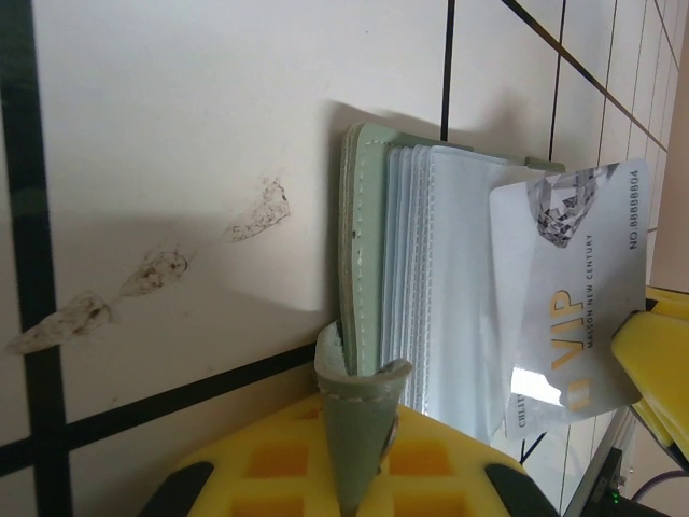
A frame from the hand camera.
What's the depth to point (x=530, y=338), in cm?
13.7
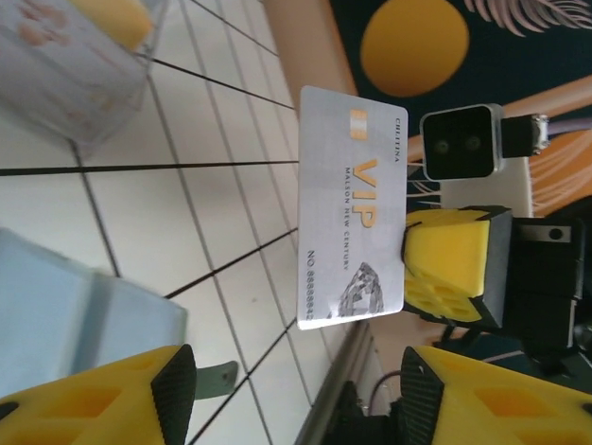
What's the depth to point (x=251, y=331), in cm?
36.7
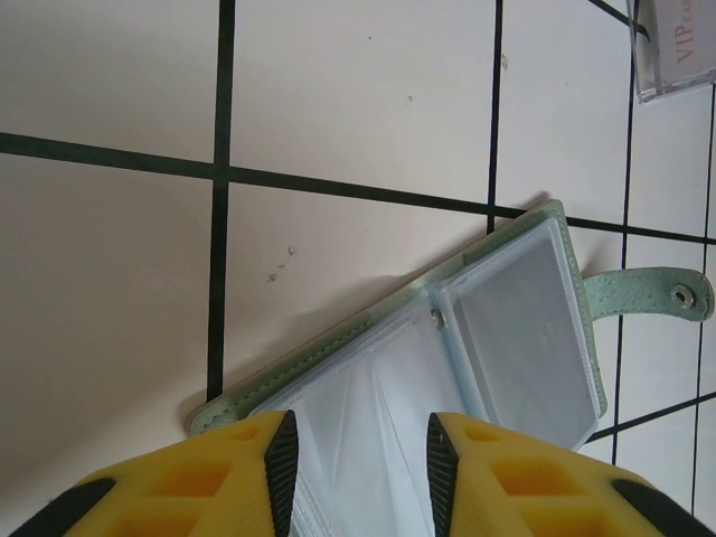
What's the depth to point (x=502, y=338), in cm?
16.8
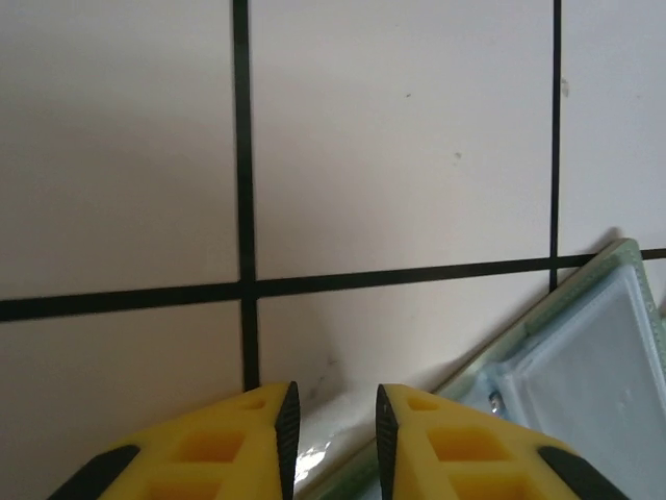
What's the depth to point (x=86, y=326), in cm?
7.7
